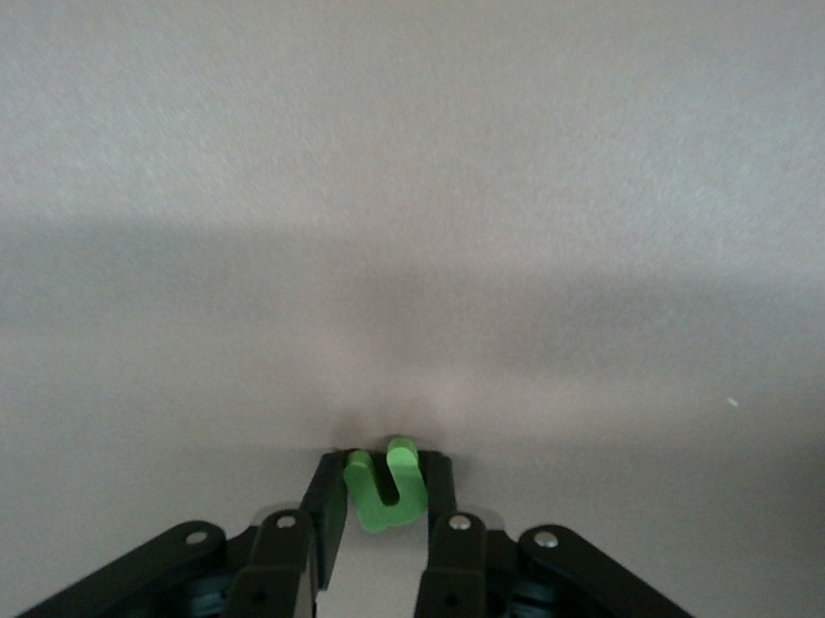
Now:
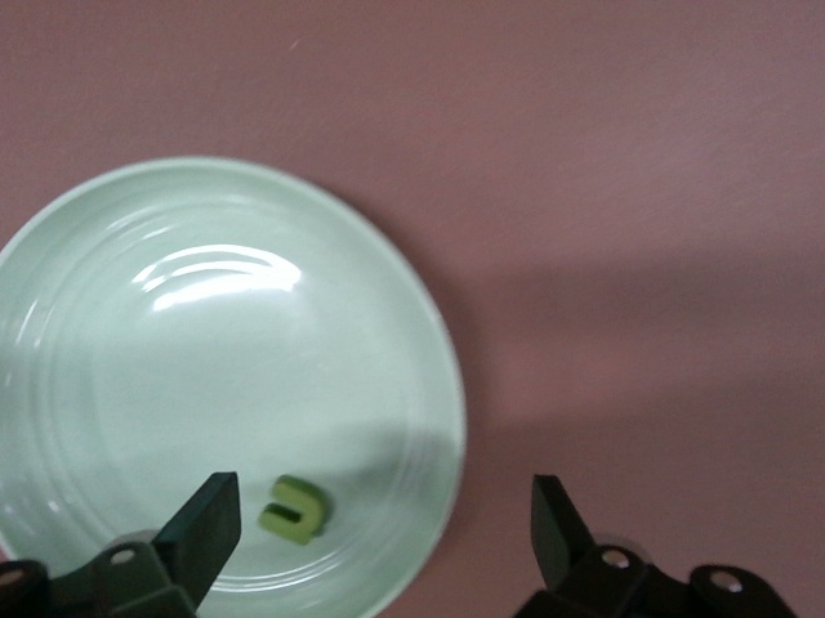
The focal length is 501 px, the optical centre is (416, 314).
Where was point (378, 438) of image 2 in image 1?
out of view
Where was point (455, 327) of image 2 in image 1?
out of view
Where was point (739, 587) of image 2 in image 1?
on the gripper
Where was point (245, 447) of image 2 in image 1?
out of view
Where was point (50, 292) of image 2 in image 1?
out of view
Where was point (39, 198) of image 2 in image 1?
out of view
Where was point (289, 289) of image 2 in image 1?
out of view
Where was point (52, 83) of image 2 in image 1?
out of view
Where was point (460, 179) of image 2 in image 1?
out of view
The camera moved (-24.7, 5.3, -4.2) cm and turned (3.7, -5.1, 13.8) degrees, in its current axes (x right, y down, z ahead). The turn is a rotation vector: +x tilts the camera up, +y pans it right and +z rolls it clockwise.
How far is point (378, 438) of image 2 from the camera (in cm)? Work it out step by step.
Match in image 1: out of view, so can't triangulate
Estimated depth ≈ 20.8 cm
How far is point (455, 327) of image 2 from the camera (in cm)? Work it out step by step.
Match in image 1: out of view, so can't triangulate
Estimated depth ≈ 20.8 cm
